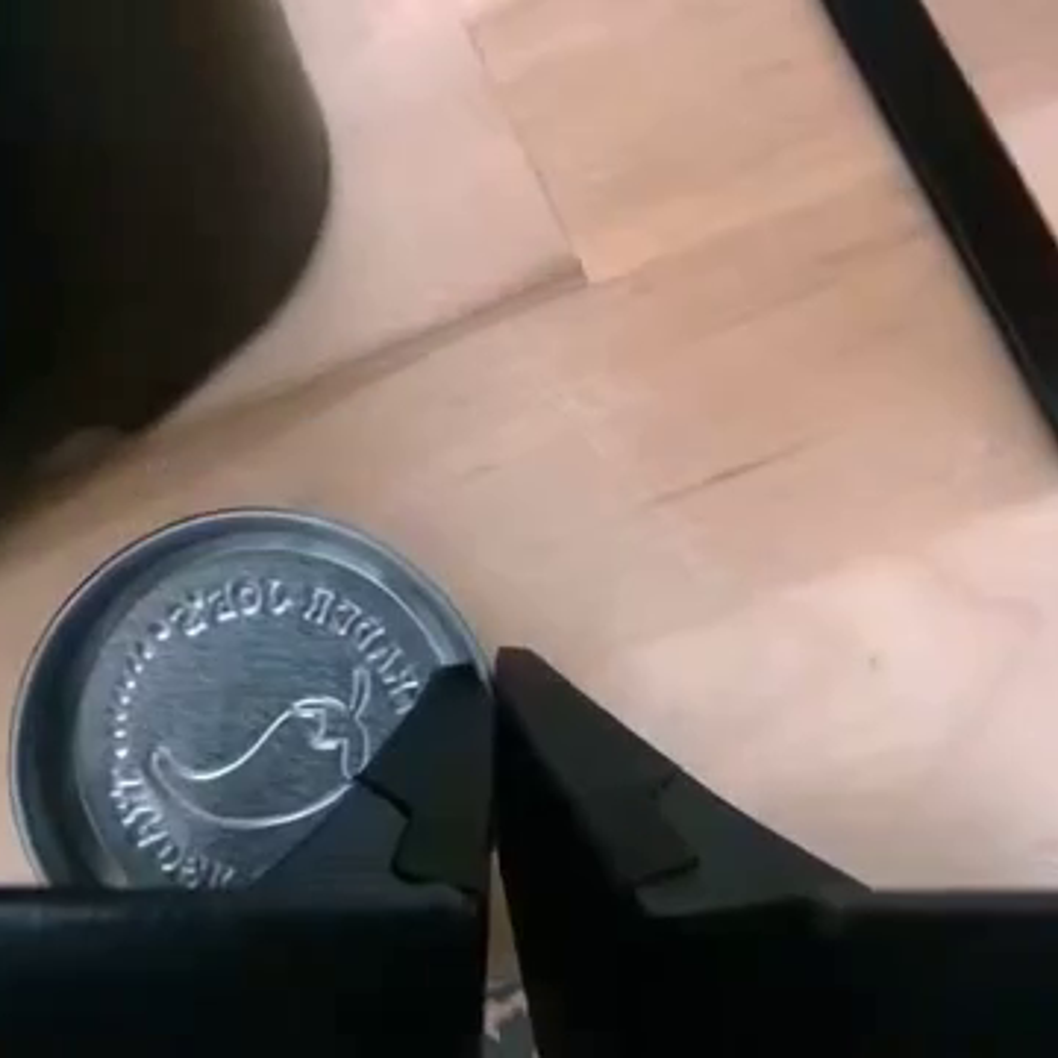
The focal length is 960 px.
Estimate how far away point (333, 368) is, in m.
0.118
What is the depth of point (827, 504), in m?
0.112
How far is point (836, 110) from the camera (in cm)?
11.9
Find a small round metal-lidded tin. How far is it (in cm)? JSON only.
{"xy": [242, 650], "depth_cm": 10.8}
